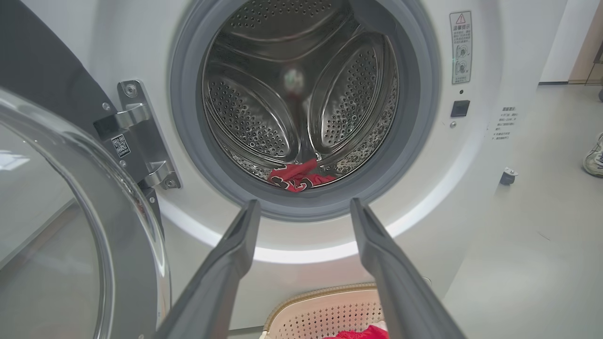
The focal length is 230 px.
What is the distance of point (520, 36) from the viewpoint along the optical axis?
227mm

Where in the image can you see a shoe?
(593, 160)

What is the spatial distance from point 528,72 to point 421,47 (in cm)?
13.0

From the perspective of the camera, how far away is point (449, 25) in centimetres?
23.3

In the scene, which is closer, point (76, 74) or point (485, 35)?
point (76, 74)

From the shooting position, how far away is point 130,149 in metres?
0.21

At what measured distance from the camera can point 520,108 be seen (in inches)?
10.32

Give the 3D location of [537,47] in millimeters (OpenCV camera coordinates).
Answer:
(253, -124, 235)

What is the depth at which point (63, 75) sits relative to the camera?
15.5 cm

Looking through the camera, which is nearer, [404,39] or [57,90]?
[57,90]

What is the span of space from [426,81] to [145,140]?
12.52 inches

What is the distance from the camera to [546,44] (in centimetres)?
23.3

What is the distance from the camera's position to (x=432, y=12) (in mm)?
226

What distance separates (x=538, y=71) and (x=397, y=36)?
0.551ft

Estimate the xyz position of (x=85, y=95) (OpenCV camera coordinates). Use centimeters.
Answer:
(-16.7, -5.1, 17.2)

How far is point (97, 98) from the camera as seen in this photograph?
18.3 centimetres

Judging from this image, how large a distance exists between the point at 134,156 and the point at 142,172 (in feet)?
0.07
